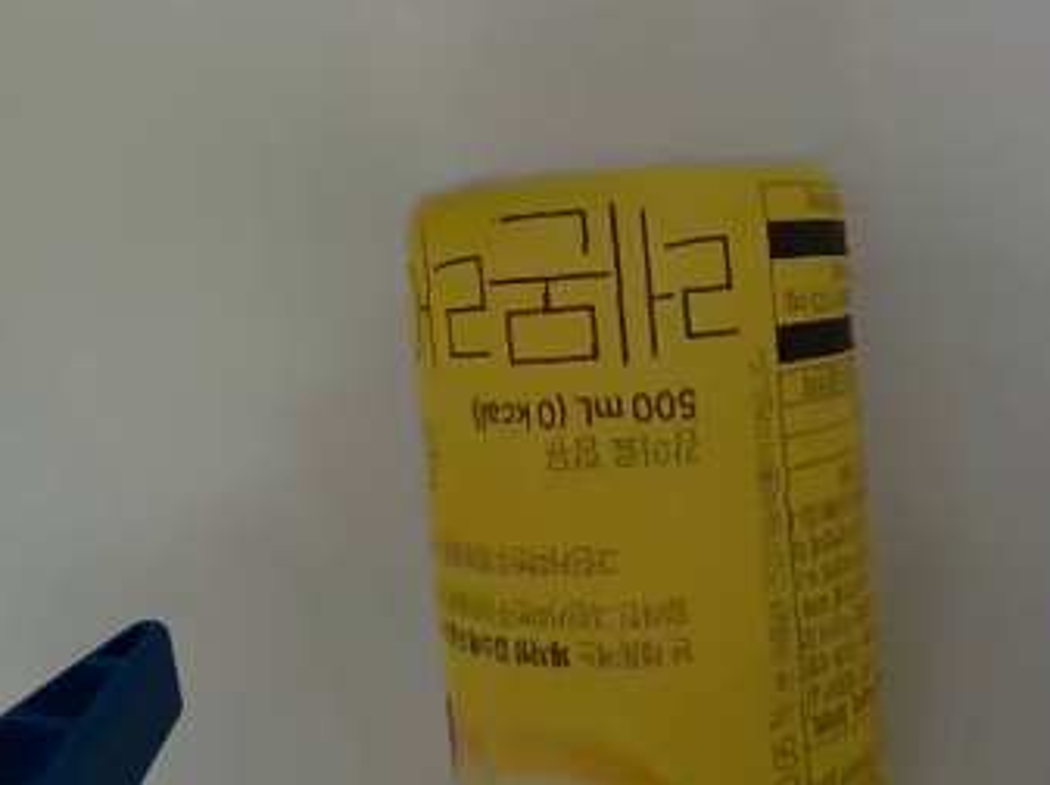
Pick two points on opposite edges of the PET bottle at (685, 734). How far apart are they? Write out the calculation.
True size ≈ 5.9 cm
Edges: (452, 753), (884, 719)
Size in the image = sqrt((884 - 452)^2 + (753 - 719)^2) = 433 px
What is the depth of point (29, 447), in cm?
23.9
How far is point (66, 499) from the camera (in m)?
0.238
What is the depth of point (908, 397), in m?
0.199
